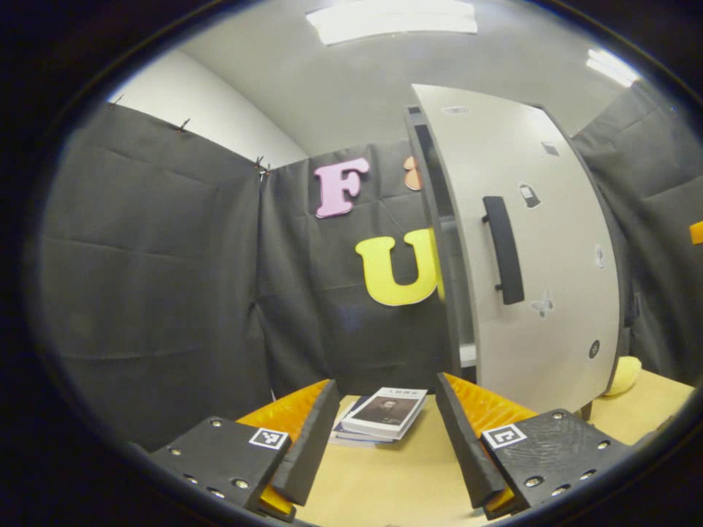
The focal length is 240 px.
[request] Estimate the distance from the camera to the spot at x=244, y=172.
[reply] approximately 114.8 centimeters
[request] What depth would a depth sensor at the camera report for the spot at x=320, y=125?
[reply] approximately 223.1 centimeters
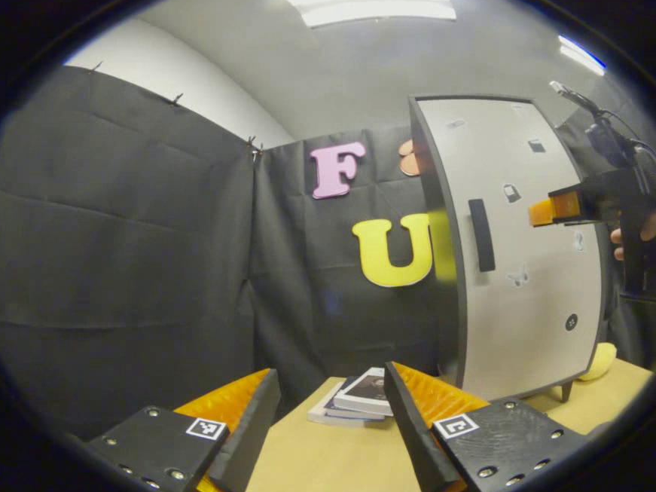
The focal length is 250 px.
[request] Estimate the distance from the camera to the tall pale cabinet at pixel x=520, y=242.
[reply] approximately 36.0 centimeters
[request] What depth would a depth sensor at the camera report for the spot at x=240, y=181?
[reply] approximately 118.0 centimeters
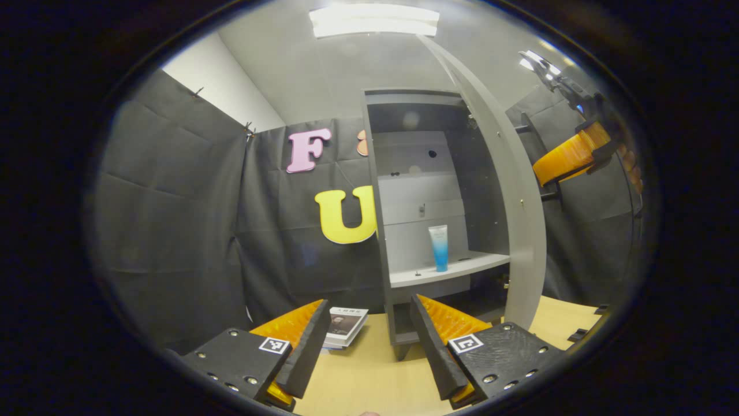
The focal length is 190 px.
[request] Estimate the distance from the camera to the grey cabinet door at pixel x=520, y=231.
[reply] approximately 35.6 centimeters
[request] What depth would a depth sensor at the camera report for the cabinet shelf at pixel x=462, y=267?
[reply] approximately 43.3 centimeters
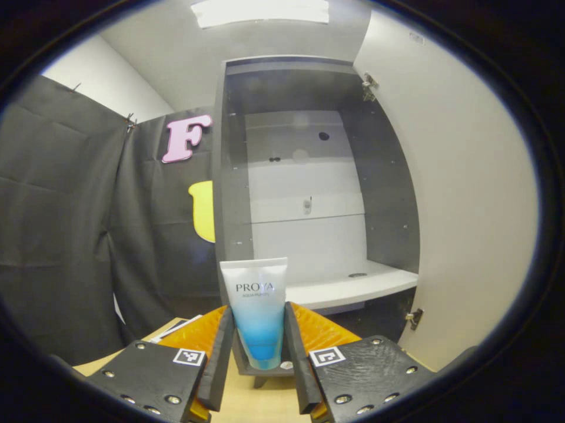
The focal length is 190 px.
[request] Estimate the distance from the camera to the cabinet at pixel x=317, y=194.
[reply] approximately 60.5 centimeters
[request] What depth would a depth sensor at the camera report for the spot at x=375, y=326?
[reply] approximately 38.9 centimeters
